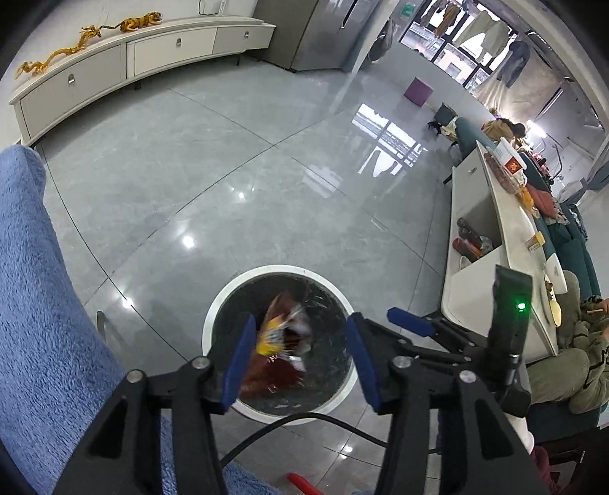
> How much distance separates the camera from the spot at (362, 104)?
Approximately 153.7 centimetres.
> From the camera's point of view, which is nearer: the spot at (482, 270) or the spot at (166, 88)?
Should be the spot at (482, 270).
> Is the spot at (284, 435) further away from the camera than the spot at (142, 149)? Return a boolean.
False
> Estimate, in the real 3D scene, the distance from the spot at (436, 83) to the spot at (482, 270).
Roughly 344.0 centimetres.
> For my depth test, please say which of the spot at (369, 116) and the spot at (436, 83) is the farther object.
I'd go with the spot at (436, 83).
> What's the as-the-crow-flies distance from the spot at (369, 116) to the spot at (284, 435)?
~185.8 centimetres
